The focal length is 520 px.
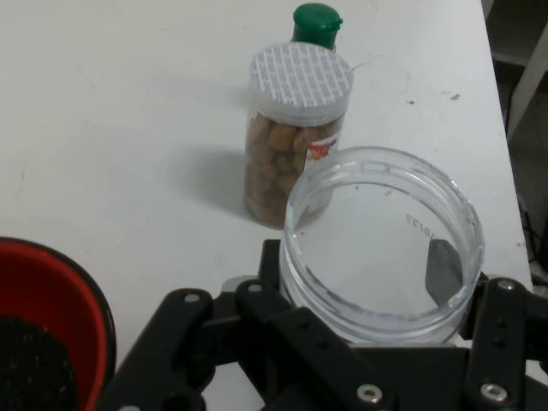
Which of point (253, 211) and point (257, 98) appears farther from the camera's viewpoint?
point (253, 211)

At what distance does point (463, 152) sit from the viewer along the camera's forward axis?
46.6 cm

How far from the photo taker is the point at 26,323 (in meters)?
0.309

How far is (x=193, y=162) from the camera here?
429 millimetres

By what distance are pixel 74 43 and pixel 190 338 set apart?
474 mm

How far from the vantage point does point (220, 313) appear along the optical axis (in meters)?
0.144

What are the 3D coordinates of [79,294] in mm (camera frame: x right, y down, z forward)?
(-104, 48, 277)

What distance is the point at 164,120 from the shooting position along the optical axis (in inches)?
18.08

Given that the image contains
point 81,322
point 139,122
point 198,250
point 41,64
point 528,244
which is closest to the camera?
point 81,322

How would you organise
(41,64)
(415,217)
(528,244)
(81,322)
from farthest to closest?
(528,244), (41,64), (81,322), (415,217)

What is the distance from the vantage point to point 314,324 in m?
0.117

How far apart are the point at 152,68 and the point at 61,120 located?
106 mm

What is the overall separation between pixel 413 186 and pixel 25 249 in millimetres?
215

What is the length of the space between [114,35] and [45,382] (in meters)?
0.369

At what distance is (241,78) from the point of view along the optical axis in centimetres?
50.9

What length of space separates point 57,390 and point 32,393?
0.042 feet

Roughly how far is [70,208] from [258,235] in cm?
14.1

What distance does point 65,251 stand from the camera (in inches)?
14.29

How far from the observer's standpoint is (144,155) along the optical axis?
429mm

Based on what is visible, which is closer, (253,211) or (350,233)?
(350,233)

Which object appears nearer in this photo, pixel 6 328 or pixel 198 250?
pixel 6 328

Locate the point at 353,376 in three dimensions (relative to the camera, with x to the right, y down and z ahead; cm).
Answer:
(1.5, 3.2, 9.8)

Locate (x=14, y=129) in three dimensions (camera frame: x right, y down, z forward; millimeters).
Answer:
(-216, -63, 435)
